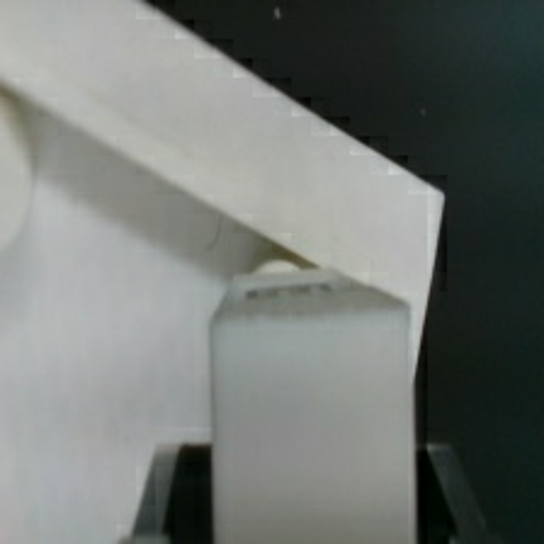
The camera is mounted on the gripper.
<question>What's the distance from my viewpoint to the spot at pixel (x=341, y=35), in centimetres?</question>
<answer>Around 15.5 centimetres.</answer>
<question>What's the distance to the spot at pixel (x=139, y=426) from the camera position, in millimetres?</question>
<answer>Around 149 millimetres.</answer>
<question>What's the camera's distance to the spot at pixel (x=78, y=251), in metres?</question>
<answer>Around 0.145 metres.</answer>
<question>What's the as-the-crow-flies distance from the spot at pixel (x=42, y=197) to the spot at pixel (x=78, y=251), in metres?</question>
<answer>Around 0.017 metres.</answer>
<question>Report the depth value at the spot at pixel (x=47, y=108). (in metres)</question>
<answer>Around 0.121 metres.</answer>
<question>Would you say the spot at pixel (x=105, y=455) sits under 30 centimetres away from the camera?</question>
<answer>Yes.</answer>
